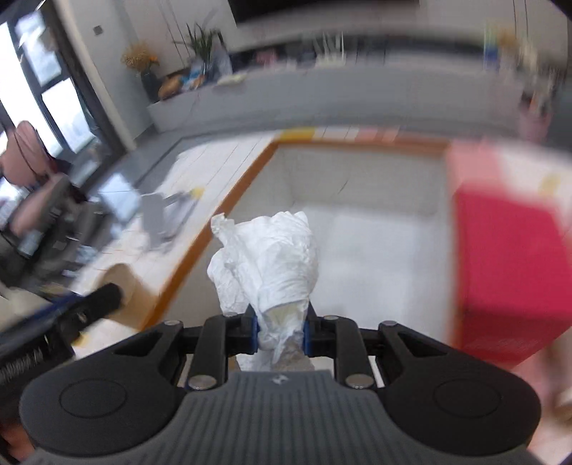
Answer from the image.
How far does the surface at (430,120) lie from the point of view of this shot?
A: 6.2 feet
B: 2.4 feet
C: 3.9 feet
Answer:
C: 3.9 feet
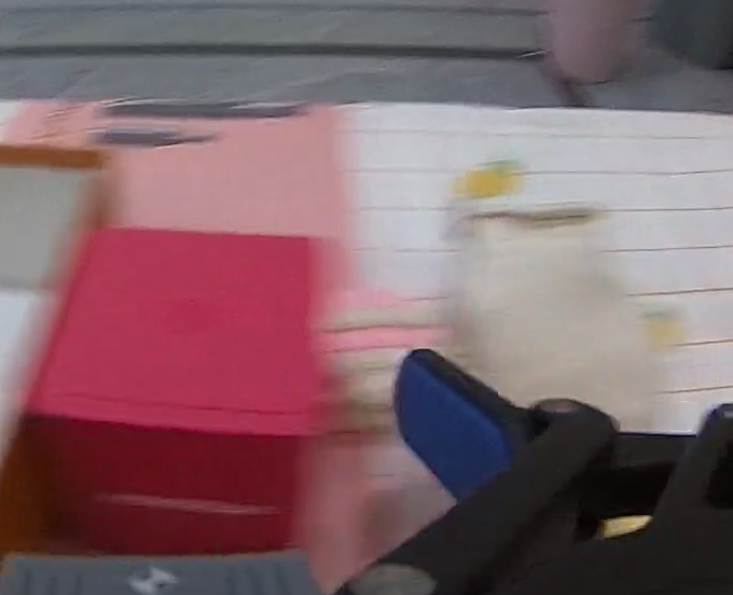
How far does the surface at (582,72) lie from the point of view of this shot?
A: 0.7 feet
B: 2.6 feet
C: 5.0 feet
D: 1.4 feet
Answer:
C: 5.0 feet
